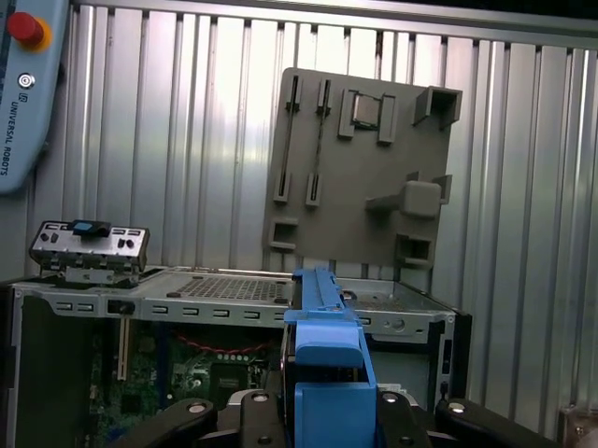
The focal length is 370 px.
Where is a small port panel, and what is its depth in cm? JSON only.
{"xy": [89, 245], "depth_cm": 30.1}
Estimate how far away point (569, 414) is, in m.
0.45
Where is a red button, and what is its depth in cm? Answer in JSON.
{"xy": [27, 31], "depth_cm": 37.2}
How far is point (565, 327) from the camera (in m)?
0.45
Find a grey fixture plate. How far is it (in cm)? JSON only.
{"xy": [359, 177], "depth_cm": 43.4}
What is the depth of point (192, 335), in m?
0.28
